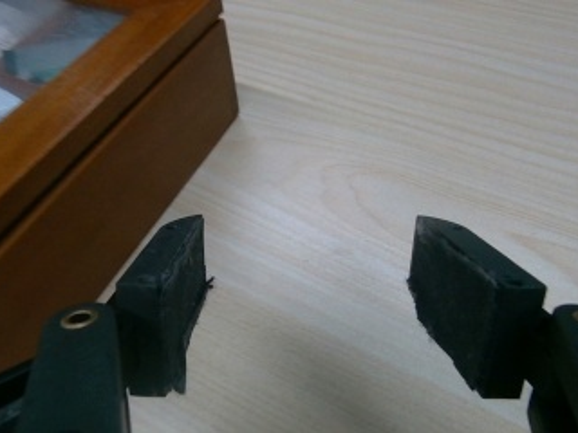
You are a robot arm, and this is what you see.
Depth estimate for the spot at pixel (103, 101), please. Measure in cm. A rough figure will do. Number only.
12

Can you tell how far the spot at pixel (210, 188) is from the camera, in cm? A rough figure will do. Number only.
18

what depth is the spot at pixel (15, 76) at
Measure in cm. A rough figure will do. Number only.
14

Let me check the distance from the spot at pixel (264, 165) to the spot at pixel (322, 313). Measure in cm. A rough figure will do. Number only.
7

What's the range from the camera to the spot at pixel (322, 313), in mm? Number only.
145

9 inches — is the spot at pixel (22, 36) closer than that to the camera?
Yes

